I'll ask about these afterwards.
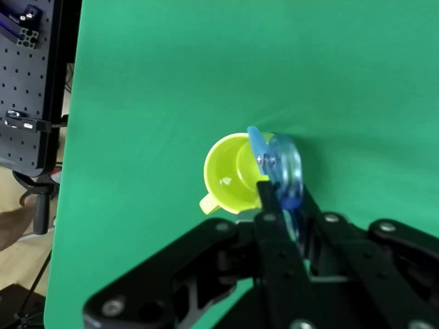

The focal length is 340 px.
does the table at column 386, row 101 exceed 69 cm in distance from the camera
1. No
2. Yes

1. No

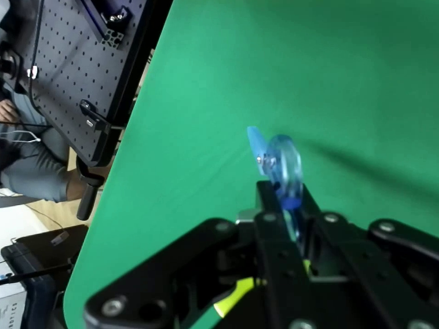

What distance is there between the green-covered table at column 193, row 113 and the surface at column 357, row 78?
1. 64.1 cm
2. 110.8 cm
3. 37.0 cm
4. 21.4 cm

4. 21.4 cm

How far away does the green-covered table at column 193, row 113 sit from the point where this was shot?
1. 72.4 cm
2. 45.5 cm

2. 45.5 cm

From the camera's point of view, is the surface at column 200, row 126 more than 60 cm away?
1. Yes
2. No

2. No

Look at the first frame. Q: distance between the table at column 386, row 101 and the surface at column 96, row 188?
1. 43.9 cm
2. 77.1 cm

1. 43.9 cm

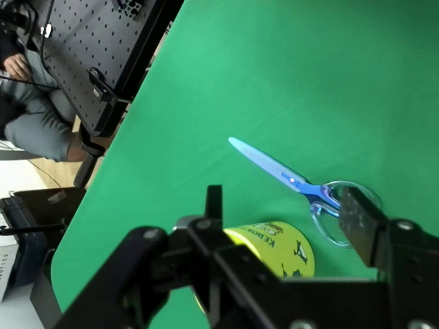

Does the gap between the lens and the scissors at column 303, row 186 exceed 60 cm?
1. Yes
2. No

2. No

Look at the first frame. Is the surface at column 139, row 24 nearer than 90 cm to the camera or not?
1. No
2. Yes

2. Yes

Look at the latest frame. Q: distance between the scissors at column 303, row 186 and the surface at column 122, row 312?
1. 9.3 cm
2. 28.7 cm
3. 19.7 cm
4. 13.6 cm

2. 28.7 cm

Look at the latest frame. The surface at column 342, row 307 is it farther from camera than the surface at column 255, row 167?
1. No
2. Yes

1. No

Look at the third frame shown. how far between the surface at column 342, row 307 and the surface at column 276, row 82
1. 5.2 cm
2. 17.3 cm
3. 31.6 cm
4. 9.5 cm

3. 31.6 cm

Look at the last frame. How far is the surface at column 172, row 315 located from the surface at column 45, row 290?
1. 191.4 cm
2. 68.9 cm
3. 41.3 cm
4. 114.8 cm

4. 114.8 cm

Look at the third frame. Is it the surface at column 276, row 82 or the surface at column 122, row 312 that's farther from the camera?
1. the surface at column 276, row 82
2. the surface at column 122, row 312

1. the surface at column 276, row 82

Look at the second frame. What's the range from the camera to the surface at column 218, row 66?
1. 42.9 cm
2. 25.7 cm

1. 42.9 cm

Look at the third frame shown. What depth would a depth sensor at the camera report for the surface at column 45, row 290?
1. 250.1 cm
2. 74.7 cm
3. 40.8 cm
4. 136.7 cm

4. 136.7 cm

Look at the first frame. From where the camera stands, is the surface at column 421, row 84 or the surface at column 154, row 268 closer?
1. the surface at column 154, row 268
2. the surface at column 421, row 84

1. the surface at column 154, row 268

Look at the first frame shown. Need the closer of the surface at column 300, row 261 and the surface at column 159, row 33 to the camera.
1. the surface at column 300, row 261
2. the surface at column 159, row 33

1. the surface at column 300, row 261

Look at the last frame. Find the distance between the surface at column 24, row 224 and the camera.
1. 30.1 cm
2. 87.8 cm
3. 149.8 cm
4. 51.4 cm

3. 149.8 cm

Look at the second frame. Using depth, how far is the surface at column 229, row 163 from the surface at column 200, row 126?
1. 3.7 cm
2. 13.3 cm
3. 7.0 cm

3. 7.0 cm

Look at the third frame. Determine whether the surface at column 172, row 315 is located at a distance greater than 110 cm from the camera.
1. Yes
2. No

2. No

